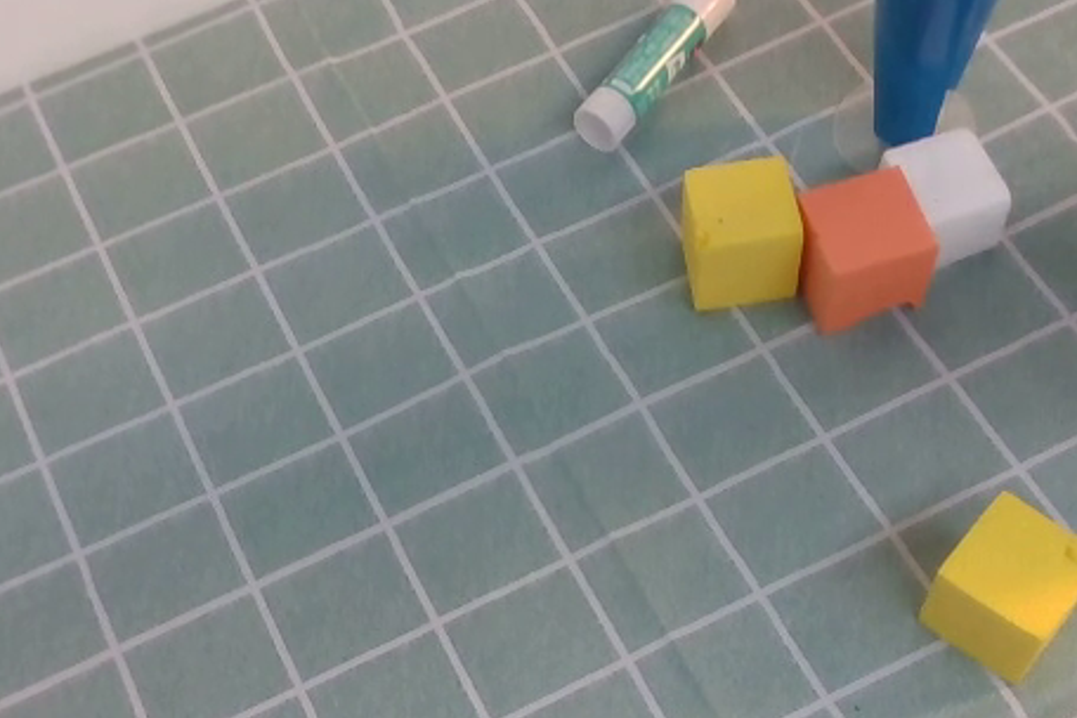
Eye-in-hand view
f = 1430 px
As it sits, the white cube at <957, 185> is 3 cm tall.
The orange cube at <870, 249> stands 4 cm high.
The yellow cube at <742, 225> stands 4 cm high.
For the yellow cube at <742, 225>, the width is 4 cm.
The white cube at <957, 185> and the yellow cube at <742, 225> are 8 cm apart.
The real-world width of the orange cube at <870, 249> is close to 4 cm.
